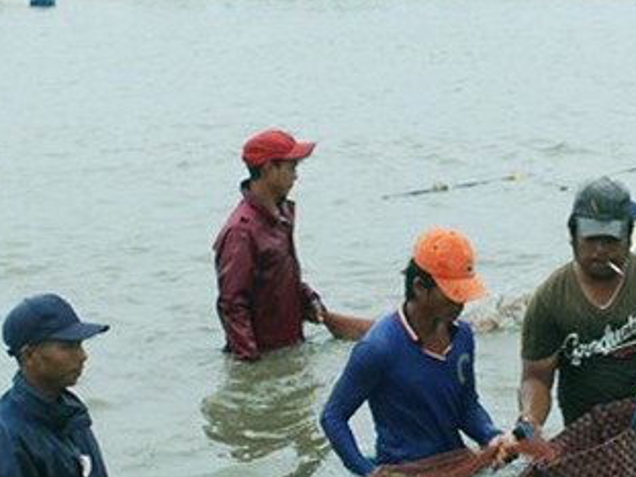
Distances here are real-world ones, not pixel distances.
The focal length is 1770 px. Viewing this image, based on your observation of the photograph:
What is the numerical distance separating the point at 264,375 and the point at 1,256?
4048mm

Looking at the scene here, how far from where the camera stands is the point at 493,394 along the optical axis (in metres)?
8.83

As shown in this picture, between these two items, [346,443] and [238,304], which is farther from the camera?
[238,304]

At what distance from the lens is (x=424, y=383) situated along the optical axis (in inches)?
255

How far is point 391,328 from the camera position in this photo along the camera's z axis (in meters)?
6.45

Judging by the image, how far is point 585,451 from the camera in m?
6.63

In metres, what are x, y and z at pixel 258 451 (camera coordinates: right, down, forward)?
(-0.27, 0.97, 8.05)

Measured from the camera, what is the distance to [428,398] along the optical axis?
6496 millimetres

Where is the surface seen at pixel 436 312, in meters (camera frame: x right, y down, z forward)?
(0.42, 0.26, 6.28)

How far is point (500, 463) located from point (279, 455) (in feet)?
6.09

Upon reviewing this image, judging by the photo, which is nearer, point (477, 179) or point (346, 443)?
point (346, 443)

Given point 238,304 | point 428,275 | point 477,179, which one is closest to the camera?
point 428,275

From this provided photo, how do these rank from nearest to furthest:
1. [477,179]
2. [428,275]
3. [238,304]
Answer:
[428,275] → [238,304] → [477,179]

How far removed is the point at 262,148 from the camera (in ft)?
27.3

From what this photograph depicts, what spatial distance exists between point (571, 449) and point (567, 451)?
0.06 ft

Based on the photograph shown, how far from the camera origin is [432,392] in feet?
21.3

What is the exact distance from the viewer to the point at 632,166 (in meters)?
15.7

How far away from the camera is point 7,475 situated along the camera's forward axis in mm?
5372

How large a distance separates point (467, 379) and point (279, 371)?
8.42 feet

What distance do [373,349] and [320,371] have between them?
2.62 meters

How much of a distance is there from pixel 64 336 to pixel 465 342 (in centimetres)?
171

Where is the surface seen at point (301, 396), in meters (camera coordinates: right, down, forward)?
(-0.08, 0.78, 8.74)
